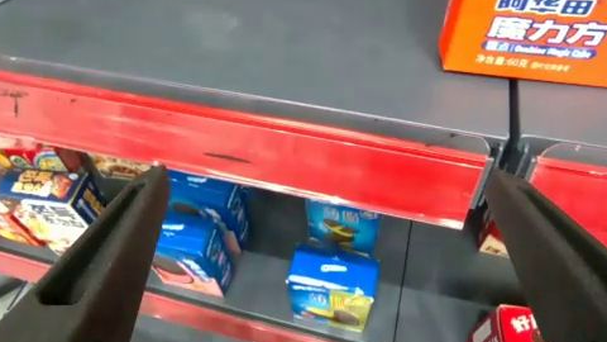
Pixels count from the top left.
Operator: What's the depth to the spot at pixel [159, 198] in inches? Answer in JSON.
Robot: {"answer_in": 4.4}
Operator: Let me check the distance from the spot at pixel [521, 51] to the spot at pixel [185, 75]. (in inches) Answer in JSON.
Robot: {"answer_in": 6.7}
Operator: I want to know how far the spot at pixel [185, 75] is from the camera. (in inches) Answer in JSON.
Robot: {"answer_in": 9.0}
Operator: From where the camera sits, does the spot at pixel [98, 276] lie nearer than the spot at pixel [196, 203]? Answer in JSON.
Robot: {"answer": true}
